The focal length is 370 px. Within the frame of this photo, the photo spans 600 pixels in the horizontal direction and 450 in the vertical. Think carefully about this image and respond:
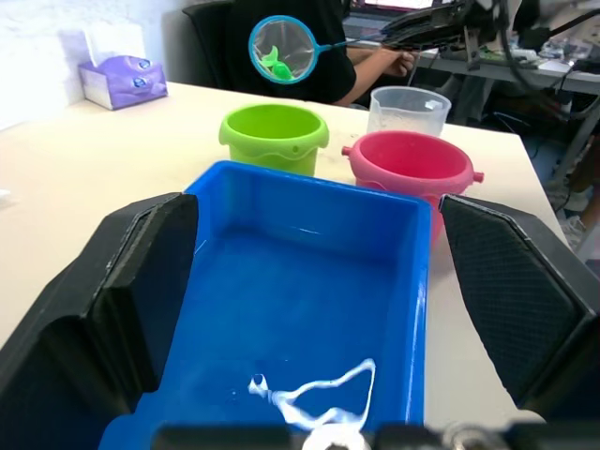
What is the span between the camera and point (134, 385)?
0.067 metres

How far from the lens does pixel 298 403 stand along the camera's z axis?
0.707ft

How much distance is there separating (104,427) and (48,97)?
74.1 centimetres

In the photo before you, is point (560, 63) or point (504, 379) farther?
point (560, 63)

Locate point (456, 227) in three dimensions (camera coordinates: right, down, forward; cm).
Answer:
(3.9, 0.1, 9.0)

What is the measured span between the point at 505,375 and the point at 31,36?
2.536 feet

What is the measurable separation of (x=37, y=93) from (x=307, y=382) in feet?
2.214

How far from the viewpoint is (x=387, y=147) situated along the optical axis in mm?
382

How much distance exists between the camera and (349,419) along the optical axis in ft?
0.686

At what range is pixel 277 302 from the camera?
28.4 centimetres

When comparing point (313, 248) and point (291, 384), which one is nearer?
point (291, 384)

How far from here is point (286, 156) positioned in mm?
349

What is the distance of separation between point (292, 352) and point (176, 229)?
0.619ft

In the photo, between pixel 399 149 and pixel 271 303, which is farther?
pixel 399 149

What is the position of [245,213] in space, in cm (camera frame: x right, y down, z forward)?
(-5.0, -1.0, 34.4)

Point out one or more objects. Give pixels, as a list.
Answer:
- clear plastic measuring cup (409, 109)

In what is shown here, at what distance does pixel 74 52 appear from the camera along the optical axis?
2.132 ft

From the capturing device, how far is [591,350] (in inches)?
2.19
